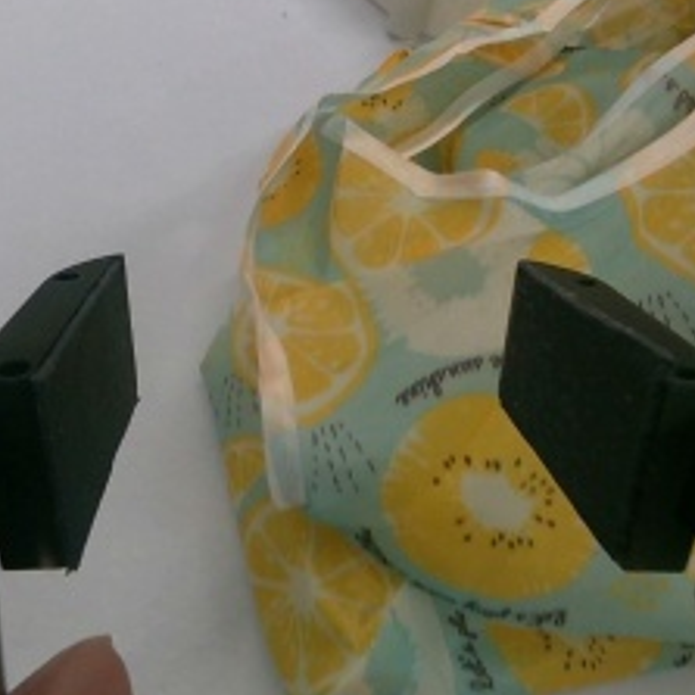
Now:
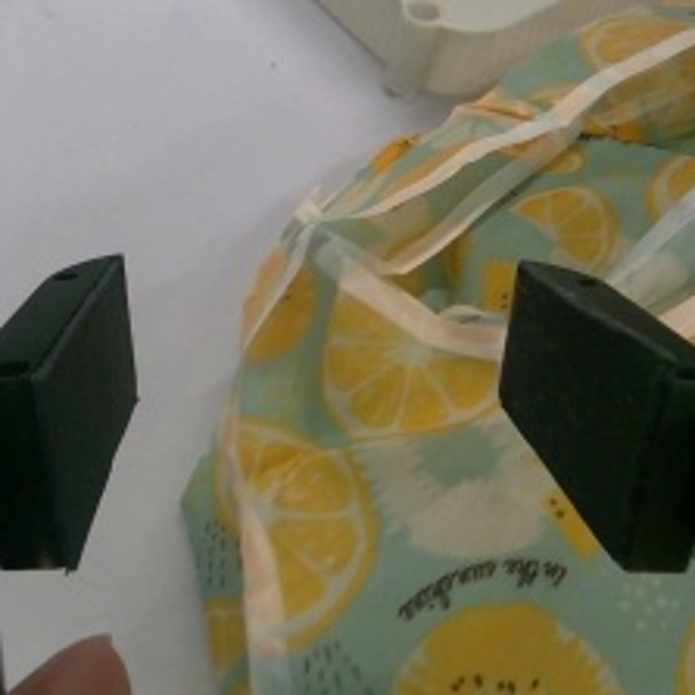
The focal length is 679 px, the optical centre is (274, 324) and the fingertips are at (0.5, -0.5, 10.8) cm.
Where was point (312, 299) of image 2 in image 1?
[318, 168]
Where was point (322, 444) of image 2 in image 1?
[329, 278]
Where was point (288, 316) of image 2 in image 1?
[297, 180]
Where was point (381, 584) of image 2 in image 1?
[381, 378]
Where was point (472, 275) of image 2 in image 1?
[465, 160]
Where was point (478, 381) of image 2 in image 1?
[467, 217]
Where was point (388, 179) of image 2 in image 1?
[388, 76]
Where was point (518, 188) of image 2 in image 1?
[508, 91]
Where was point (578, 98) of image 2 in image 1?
[560, 7]
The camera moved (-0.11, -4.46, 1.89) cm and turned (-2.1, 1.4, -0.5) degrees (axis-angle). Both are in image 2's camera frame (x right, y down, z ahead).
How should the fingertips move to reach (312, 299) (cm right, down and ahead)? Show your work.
In image 1: (318, 168)
Lens distortion: small
Corrected for the turn = (318, 168) rotated by (2.1, -1.4, 0.5) degrees = (303, 142)
Parallax in y = 142 - 299 = -157 px
Pixels from centre = 142 - 324 = -182 px
Depth = (focal length * move down - pixels from centre * move ahead) / parallax = (679 * (-4.46) - (-182) * 1.89) / (-157) = (-3028.34 - (-343.98)) / (-157) = -2684.36 / (-157) = 17.1 cm
Right of the camera = (x - centre x) * depth / focal length = (312 - 274) * 17.1 / 679 = 1.0 cm
Down from the camera = (y - centre y) * depth / focal length = (299 - 324) * 17.1 / 679 = -0.6 cm
From the fingertips = (right, down, depth) - fingertips = (1.0, -0.6, 17.1) - (0.5, -0.5, 10.8) = (0.5, -0.1, 6.3) cm
If I closed now, would that point be between the fingertips? no
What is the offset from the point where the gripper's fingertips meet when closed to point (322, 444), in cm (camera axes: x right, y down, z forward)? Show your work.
In image 1: (329, 278)
Lens distortion: small
Corrected for the turn = (329, 278) rotated by (2.1, -1.4, 0.5) degrees = (313, 253)
Parallax in y = 253 - 444 = -191 px
Pixels from centre = 253 - 324 = -71 px
Depth = (focal length * move down - pixels from centre * move ahead) / parallax = (679 * (-4.46) - (-71) * 1.89) / (-191) = (-3028.34 - (-134.19)) / (-191) = -2894.15 / (-191) = 15.2 cm
Right of the camera = (x - centre x) * depth / focal length = (322 - 274) * 15.2 / 679 = 1.1 cm
Down from the camera = (y - centre y) * depth / focal length = (444 - 324) * 15.2 / 679 = 2.7 cm
From the fingertips = (right, down, depth) - fingertips = (1.1, 2.7, 15.2) - (0.5, -0.5, 10.8) = (0.6, 3.2, 4.4) cm
If I closed now, would that point be between the fingertips? no
